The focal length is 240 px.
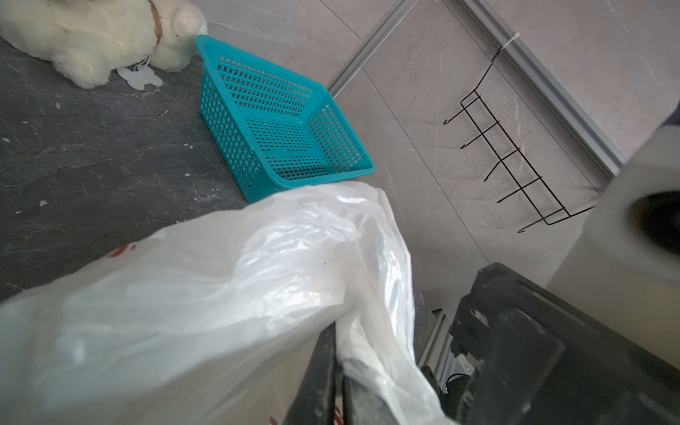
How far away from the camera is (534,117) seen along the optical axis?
55.5 centimetres

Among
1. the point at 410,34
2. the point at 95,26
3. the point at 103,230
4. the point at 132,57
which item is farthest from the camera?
the point at 410,34

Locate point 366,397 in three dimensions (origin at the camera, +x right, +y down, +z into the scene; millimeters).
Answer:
(7, 48, 62)

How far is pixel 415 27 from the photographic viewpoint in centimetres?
67.6

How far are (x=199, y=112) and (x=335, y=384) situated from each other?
470 millimetres

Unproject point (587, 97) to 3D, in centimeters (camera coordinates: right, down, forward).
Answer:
(52.9, -21.0, 50.6)

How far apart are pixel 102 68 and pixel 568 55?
2.716 feet

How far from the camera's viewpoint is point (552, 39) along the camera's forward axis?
0.52m

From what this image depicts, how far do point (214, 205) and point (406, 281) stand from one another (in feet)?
1.06

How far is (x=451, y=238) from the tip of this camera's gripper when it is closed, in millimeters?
671

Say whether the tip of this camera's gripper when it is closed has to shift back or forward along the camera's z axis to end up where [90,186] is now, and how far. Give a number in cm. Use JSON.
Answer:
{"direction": "forward", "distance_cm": 16.0}

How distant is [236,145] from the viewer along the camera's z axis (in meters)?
0.36

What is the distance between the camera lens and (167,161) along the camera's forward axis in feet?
1.09

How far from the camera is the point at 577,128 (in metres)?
0.50

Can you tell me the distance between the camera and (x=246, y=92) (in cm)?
47.4

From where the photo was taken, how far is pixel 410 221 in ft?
2.43

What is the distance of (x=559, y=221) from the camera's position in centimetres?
55.0

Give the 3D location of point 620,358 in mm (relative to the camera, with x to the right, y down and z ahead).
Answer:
(88, 46, 74)

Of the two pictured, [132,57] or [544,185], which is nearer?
[132,57]

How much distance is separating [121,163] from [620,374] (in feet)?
1.38

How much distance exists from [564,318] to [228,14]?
0.64 m

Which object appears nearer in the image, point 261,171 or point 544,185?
point 261,171

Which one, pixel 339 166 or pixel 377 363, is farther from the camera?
pixel 339 166

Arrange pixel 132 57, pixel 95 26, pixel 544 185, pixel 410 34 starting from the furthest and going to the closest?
pixel 410 34
pixel 544 185
pixel 132 57
pixel 95 26

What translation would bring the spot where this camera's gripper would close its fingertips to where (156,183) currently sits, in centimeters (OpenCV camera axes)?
(-23.6, -7.4, 21.1)

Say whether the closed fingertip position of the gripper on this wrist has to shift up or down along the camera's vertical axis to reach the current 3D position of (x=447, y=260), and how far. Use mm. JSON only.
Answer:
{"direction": "down", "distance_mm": 106}

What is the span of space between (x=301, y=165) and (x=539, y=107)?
56.5cm
